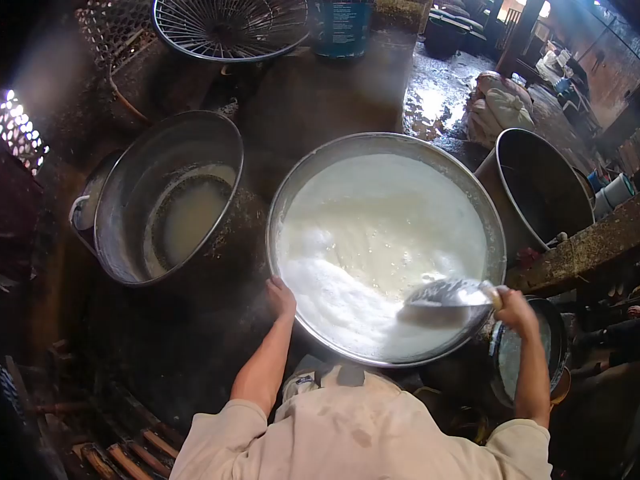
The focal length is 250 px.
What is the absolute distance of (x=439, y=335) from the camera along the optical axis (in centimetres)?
63.9

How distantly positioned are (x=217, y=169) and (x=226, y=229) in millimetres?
554

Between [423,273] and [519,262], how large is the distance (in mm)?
531

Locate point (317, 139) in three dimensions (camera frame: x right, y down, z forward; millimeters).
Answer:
(-22, -566, 1323)

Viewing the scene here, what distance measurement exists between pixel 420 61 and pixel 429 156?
96.13 inches

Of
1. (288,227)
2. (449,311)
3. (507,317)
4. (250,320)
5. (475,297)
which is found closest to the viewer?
(507,317)

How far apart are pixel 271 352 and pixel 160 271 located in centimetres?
92.1

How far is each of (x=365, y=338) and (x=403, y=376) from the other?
80.8 cm

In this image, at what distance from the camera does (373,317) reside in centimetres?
70.7

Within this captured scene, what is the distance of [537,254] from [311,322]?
88.4 centimetres

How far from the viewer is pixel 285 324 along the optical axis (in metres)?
0.533

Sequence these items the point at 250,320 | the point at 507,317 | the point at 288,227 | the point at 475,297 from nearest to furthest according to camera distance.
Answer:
the point at 507,317
the point at 475,297
the point at 288,227
the point at 250,320

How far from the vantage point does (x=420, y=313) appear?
26.15 inches

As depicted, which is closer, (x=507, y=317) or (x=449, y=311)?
(x=507, y=317)

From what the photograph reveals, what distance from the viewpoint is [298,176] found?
81.4cm

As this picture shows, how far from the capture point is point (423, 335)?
641 millimetres

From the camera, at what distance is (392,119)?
53.74 inches

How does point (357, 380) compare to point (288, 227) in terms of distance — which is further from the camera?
point (288, 227)

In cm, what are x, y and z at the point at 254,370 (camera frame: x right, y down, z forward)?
(-12.4, 23.3, 39.1)

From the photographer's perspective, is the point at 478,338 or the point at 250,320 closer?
the point at 478,338

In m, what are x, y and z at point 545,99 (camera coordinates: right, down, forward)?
(3.433, -2.275, 2.123)

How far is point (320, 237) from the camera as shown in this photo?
0.819 m

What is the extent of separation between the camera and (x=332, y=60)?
0.880 m
